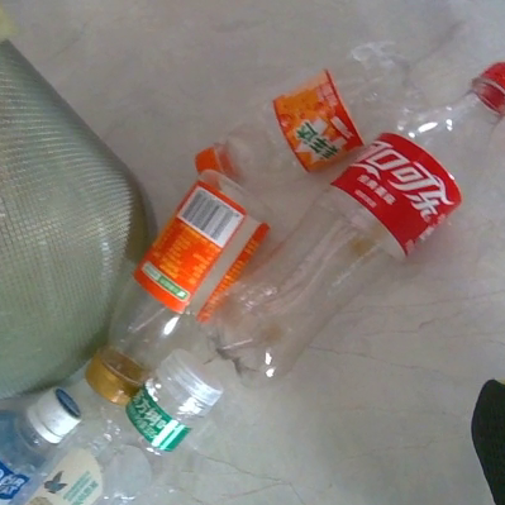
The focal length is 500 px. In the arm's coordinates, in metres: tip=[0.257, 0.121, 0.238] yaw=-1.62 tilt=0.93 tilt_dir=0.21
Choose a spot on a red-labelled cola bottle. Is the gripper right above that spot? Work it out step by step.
Red-labelled cola bottle: pixel (396, 196)
Where the gripper would land: (357, 433)
Offset right in the picture ≈ 0.041 m
Offset up in the picture ≈ 0.117 m
Picture right, in the arm's axes = (cos(yaw), sin(yaw)) = (cos(-1.62), sin(-1.62)) = (-0.049, -0.999)
Picture up, in the arm's axes = (-sin(yaw), cos(yaw)) = (0.999, -0.049)
Move = offset right * picture right + offset up * picture up = 0.041 * (-0.049, -0.999) + 0.117 * (0.999, -0.049) = (0.115, -0.047) m
Target = tip + move = (0.257, 0.121) + (0.115, -0.047) = (0.372, 0.074) m
Distance to move = sqrt(0.115^2 + (-0.047)^2) = 0.124 m
Lined up (within 0.02 m)? 0.124 >= 0.02, so no
